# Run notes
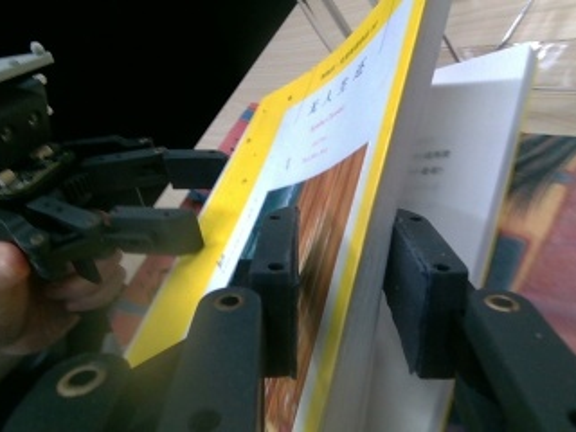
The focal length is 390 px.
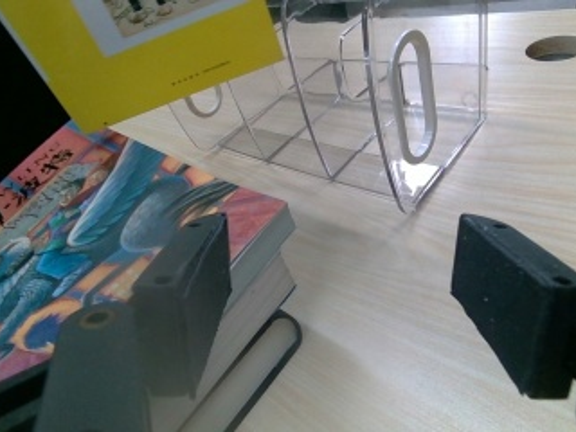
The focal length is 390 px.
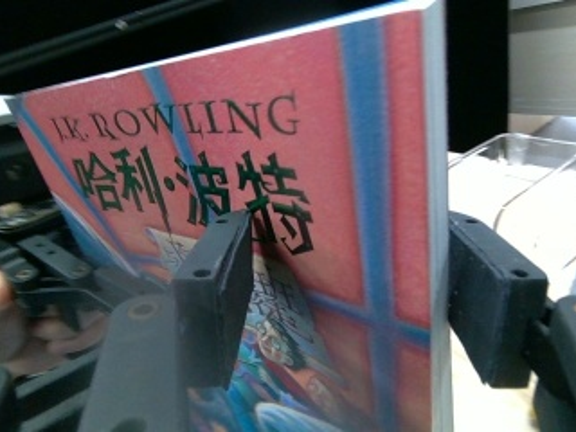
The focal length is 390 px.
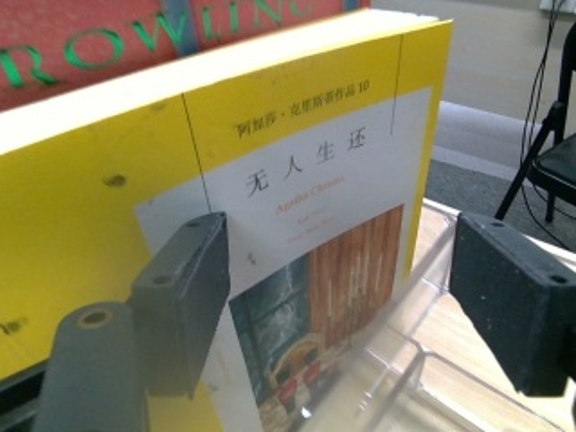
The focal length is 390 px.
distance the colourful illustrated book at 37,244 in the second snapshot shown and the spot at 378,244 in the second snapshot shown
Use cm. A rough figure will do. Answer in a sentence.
The Euclidean distance from the colourful illustrated book at 37,244 in the second snapshot shown to the spot at 378,244 in the second snapshot shown measures 21 centimetres.

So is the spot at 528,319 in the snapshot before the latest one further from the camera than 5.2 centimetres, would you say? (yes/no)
yes

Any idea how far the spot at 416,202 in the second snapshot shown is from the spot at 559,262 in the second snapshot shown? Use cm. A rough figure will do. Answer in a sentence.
The spot at 559,262 in the second snapshot shown lies at a distance from the spot at 416,202 in the second snapshot shown of about 21 centimetres.

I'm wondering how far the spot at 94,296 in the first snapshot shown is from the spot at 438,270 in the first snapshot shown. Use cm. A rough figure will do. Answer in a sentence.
A string stretched from the spot at 438,270 in the first snapshot shown to the spot at 94,296 in the first snapshot shown would measure 24 centimetres.

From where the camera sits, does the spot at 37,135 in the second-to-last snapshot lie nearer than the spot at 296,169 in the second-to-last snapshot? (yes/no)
no

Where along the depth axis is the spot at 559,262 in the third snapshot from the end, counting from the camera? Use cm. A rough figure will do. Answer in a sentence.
The distance from the camera to the spot at 559,262 in the third snapshot from the end is 7 centimetres.

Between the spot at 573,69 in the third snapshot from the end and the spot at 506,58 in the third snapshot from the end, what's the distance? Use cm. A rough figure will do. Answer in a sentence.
The spot at 573,69 in the third snapshot from the end and the spot at 506,58 in the third snapshot from the end are 6 centimetres apart.

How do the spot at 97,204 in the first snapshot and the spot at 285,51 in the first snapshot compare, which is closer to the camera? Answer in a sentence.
Measured from the camera, the closer of the spot at 97,204 in the first snapshot and the spot at 285,51 in the first snapshot is the spot at 97,204 in the first snapshot.

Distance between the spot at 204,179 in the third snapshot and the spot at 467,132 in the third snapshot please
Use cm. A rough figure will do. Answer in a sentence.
The actual distance between the spot at 204,179 in the third snapshot and the spot at 467,132 in the third snapshot is close to 150 centimetres.

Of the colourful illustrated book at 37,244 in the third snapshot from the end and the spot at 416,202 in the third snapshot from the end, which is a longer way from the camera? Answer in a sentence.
Out of the colourful illustrated book at 37,244 in the third snapshot from the end and the spot at 416,202 in the third snapshot from the end, the one further from the camera is the spot at 416,202 in the third snapshot from the end.

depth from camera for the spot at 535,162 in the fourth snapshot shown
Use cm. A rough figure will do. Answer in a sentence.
The z-distance from the camera to the spot at 535,162 in the fourth snapshot shown is 82 centimetres.

